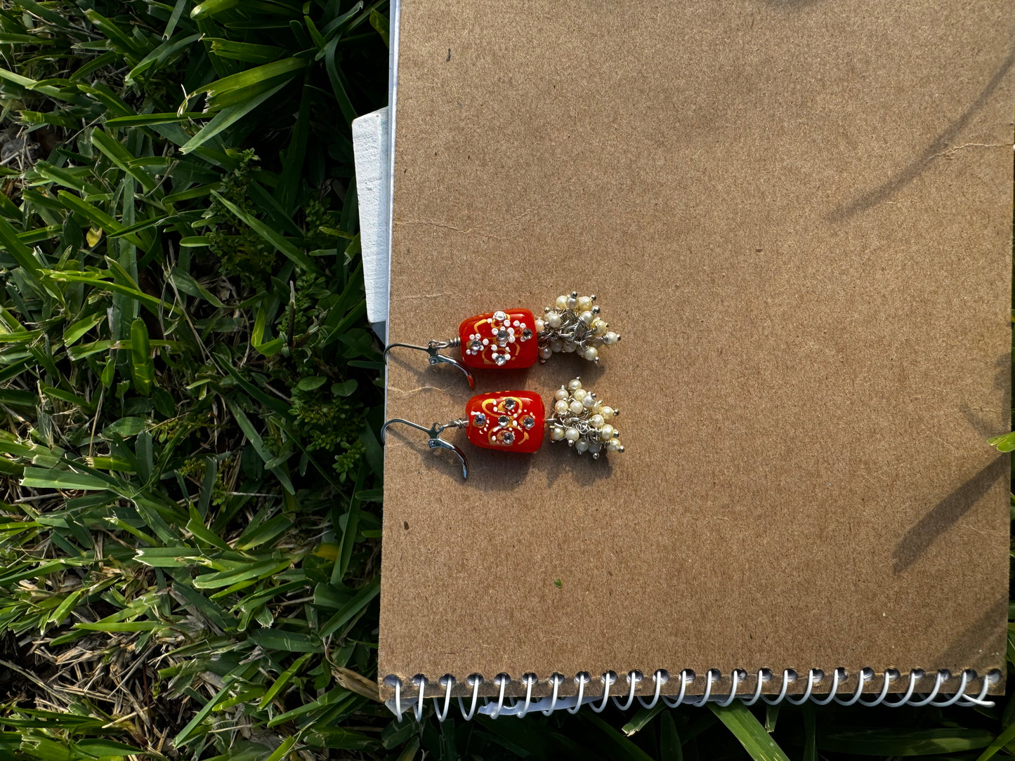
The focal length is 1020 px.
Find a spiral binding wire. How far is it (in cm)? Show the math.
Location: (684, 699)
Opposite edges: (390, 699), (994, 679)
Size in the image = sqrt((994 - 390)^2 + (699 - 679)^2) = 604 px
Physical size: about 14.2 cm
Distance from the camera = focal length * physical size / size in the image = 1020 * 14.2 / 604 = 24.0 cm
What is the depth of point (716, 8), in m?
0.246
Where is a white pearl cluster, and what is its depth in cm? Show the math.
Location: (574, 328)
Opposite edges: (536, 328), (619, 336)
Size in the image = sqrt((619 - 536)^2 + (336 - 328)^2) = 83 px
Physical size: about 1.9 cm
Distance from the camera = focal length * physical size / size in the image = 1020 * 1.9 / 83 = 23.3 cm
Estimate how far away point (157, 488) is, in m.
0.264
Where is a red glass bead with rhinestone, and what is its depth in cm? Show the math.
Location: (506, 420)
Opposite edges: (466, 418), (542, 422)
Size in the image = sqrt((542 - 466)^2 + (422 - 418)^2) = 76 px
Physical size: about 1.7 cm
Distance from the camera = focal length * physical size / size in the image = 1020 * 1.7 / 76 = 22.8 cm
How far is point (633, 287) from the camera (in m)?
0.243
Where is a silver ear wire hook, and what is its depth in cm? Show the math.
Location: (437, 355)
Opposite edges: (388, 344), (471, 371)
Size in the image = sqrt((471 - 388)^2 + (371 - 344)^2) = 87 px
Physical size: about 2.0 cm
Distance from the camera = focal length * physical size / size in the image = 1020 * 2.0 / 87 = 23.4 cm
